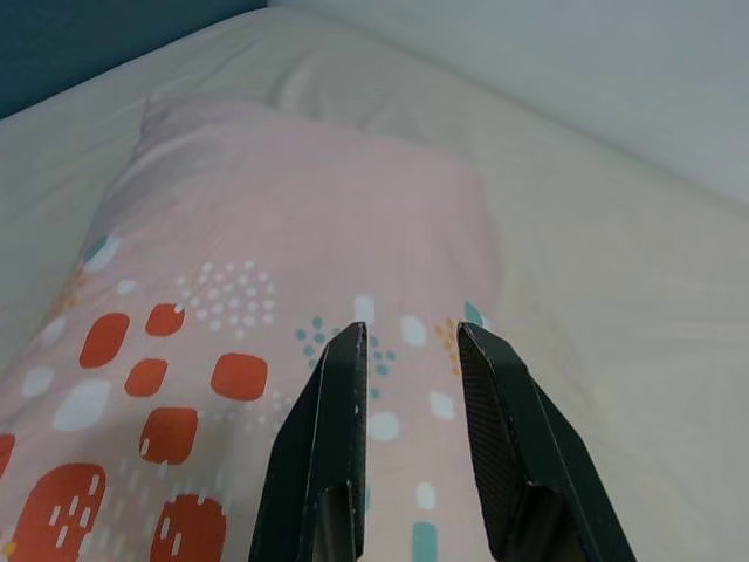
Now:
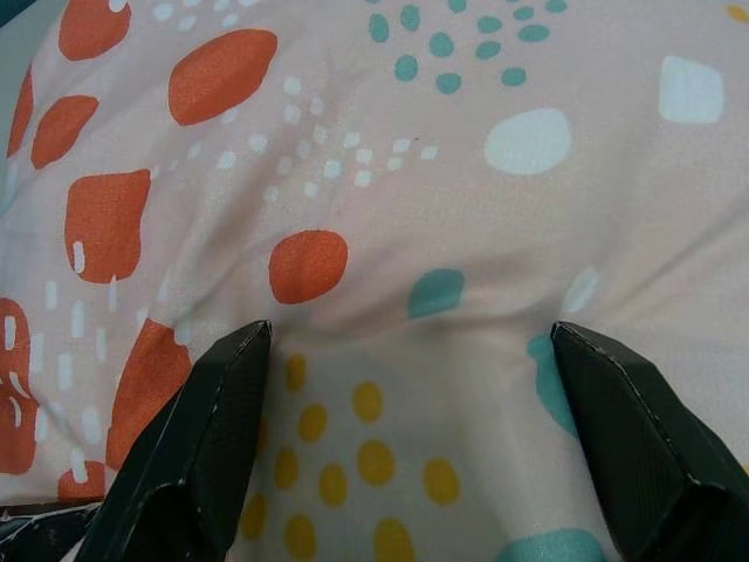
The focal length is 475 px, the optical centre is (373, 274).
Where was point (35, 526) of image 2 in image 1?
out of view
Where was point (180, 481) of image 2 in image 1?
on the gripper
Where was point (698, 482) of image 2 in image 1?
on the gripper
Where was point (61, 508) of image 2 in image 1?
out of view
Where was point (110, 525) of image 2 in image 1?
on the gripper
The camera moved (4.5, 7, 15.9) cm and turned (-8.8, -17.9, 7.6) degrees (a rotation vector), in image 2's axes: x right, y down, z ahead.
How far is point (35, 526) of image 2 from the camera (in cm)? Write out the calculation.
Same point in image 1: out of view, so can't triangulate
Depth by eye ≈ 10.9 cm
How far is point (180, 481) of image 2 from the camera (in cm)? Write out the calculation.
Same point in image 1: it moves with the camera, so can't triangulate
Depth by eye ≈ 6.5 cm
